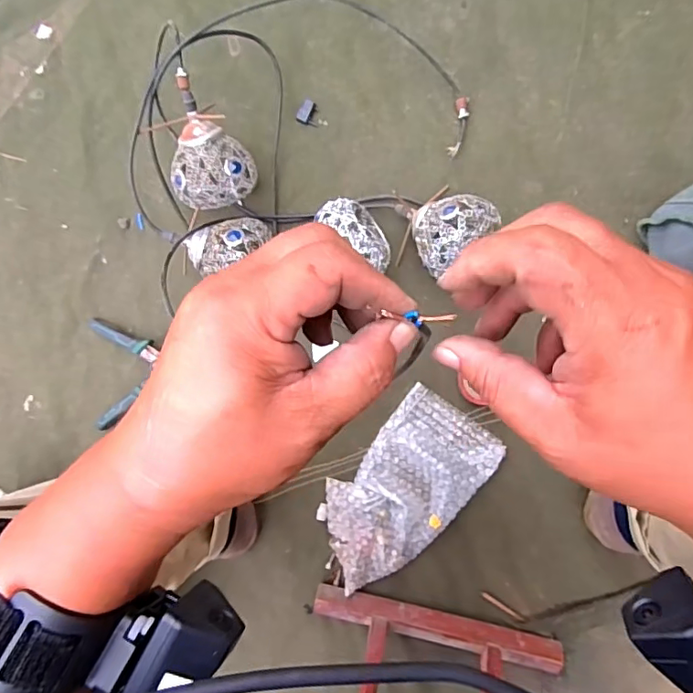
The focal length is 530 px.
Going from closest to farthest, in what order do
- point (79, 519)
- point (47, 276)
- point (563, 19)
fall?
point (79, 519) → point (563, 19) → point (47, 276)

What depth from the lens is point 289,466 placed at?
198 millimetres

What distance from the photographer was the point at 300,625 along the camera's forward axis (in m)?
0.706

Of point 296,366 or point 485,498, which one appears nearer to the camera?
point 296,366

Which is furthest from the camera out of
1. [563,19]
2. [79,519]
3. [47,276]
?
[47,276]

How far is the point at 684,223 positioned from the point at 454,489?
1.319 feet

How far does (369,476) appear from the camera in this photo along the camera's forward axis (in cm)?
68.4

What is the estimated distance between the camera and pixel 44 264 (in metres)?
0.736

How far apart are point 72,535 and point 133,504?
25 mm

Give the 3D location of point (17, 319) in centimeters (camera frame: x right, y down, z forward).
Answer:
(-47.4, -3.9, 75.7)

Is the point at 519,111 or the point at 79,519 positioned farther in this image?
the point at 519,111

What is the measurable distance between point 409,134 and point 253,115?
208mm

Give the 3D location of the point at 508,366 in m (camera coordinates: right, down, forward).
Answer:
(0.065, 0.008, 0.209)

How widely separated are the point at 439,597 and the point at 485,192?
0.526 metres

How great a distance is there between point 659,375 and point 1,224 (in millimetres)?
851

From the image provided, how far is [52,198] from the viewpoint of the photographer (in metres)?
0.740

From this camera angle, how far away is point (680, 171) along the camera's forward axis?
25.65 inches

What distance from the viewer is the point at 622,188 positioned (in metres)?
0.665

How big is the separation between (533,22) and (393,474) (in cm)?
60.5

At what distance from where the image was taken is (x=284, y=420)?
0.188m

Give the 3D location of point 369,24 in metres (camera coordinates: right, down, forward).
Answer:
(0.031, -0.423, 0.689)

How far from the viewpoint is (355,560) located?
67.0 cm

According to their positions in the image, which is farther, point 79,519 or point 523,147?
point 523,147
